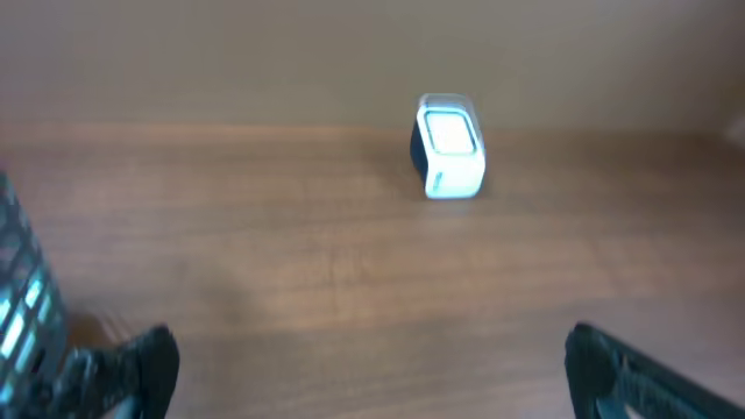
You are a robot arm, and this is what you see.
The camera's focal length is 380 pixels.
if the hand moves 90 mm straight ahead, does it still fall short of the grey basket near (32, 310)
Yes or no?
yes

How far left or right of the fingertips is the grey basket near (32, 310)? A rough figure will do.
238 mm left

